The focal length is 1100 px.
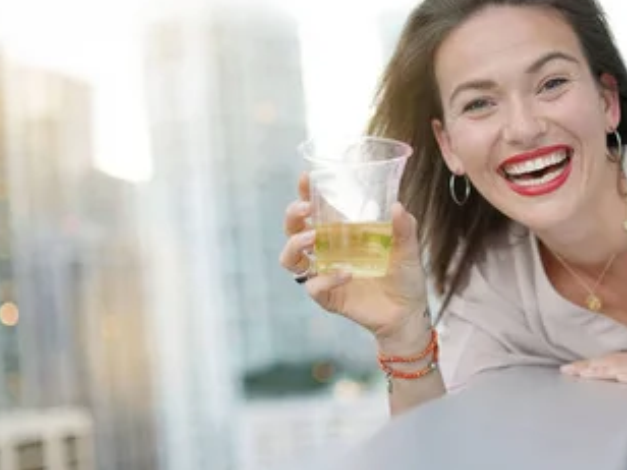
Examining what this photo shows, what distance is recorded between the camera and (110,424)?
54959mm

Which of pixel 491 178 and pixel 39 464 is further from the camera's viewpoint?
pixel 39 464

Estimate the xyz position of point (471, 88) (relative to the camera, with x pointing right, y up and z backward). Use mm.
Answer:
(196, 182, -1355)

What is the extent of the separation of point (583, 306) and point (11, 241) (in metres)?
48.9

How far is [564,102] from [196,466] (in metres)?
53.7

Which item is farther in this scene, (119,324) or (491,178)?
(119,324)

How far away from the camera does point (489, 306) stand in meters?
1.39

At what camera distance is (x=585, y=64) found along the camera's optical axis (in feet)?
4.52

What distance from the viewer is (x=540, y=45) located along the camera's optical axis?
1.34 meters

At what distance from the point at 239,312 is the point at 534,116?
47052mm

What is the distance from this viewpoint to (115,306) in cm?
5416

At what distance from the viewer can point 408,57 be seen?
1.48 m

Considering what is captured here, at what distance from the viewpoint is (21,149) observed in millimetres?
49785

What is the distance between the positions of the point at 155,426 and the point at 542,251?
5734 cm

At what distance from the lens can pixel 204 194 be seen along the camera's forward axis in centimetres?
4810

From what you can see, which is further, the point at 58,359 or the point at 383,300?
the point at 58,359

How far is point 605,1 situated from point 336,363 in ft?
151

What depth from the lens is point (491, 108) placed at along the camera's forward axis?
1.34m

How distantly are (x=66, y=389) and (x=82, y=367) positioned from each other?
1.26 meters

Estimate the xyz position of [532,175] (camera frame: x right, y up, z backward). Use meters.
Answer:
(0.26, 0.07, -1.31)

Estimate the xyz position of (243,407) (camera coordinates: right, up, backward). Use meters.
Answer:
(-3.14, -7.84, -50.57)
